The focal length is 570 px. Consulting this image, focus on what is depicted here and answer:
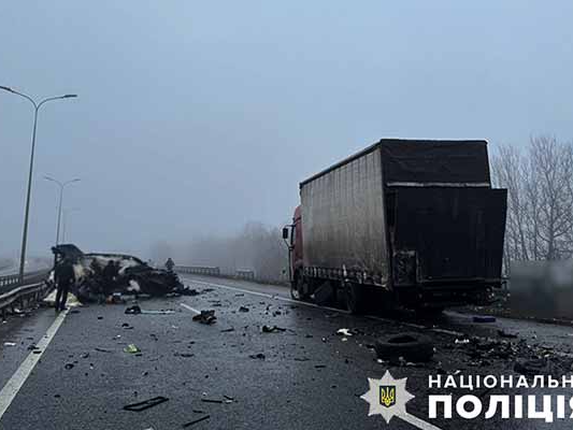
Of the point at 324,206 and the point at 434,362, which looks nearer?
the point at 434,362

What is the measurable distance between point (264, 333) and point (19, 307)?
9539 mm

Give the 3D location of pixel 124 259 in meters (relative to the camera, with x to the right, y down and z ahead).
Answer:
(-6.65, 1.83, 23.33)

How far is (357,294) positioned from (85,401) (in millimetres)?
10066

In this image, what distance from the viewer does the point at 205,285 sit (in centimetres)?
3512

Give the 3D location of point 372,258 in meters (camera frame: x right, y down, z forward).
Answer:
(2.05, 1.04, 13.69)

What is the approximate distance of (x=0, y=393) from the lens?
20.7 ft

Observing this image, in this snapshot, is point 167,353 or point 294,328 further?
point 294,328

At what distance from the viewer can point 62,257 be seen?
1920 centimetres

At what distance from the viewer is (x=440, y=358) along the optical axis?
27.5 ft

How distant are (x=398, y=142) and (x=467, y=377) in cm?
724

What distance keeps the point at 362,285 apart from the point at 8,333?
846cm

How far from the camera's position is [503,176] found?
32.5 m

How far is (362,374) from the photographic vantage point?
734 centimetres

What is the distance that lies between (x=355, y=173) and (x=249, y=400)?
9.59m

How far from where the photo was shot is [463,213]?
1292 cm

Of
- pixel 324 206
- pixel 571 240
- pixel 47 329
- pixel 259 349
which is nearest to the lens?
pixel 259 349

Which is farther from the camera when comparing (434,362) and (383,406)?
(434,362)

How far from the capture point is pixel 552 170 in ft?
99.1

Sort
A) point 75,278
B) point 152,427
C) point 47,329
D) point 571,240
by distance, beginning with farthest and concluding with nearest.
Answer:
1. point 571,240
2. point 75,278
3. point 47,329
4. point 152,427

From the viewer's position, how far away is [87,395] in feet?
20.6

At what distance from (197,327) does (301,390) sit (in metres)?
6.74

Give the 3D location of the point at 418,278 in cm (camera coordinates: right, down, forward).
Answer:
(290, 141, 1265)
